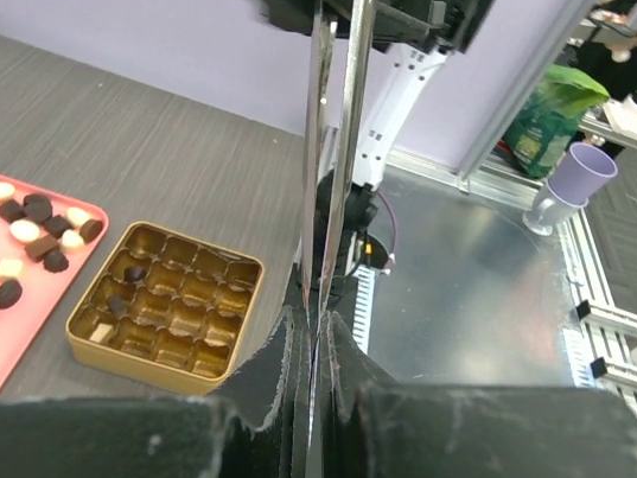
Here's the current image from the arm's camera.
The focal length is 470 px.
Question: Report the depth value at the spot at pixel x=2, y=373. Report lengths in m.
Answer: Roughly 0.488 m from the viewpoint.

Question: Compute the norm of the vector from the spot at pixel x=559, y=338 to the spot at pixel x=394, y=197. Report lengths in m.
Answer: Somewhere around 0.371 m.

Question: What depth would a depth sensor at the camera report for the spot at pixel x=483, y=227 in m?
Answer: Depth: 0.893 m.

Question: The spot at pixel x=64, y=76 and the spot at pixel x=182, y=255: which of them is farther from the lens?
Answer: The spot at pixel x=64, y=76 lies farther out.

